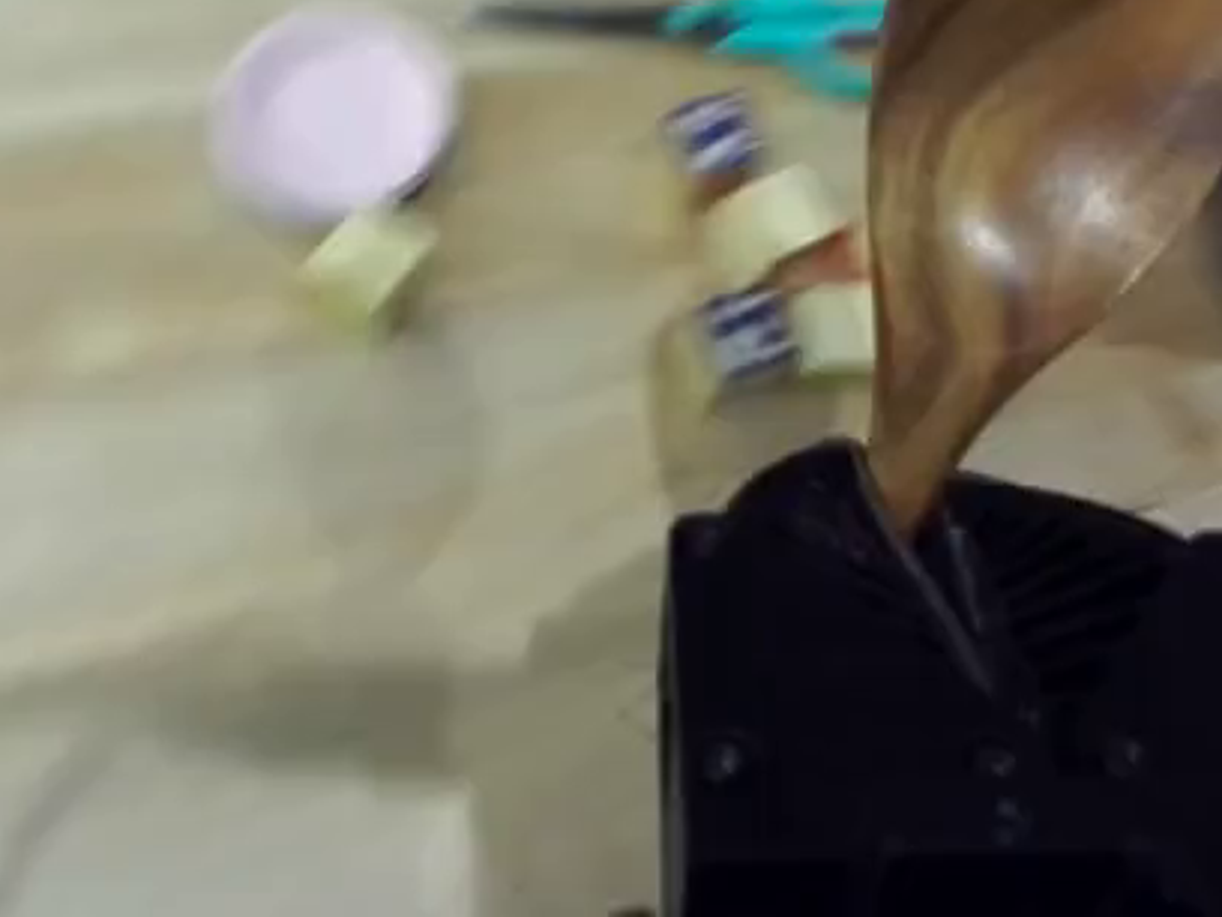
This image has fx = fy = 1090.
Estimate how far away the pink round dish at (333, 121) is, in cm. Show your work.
Real size ~ 8.5 cm
Edges: (214, 115), (453, 115)
Size in pixels = 453 - 214 = 239 px
Depth = focal length * real size / size in pixels = 1090 * 8.5 / 239 = 38.8 cm
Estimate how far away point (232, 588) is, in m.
0.349
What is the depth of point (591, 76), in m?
0.441
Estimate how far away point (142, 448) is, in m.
0.359
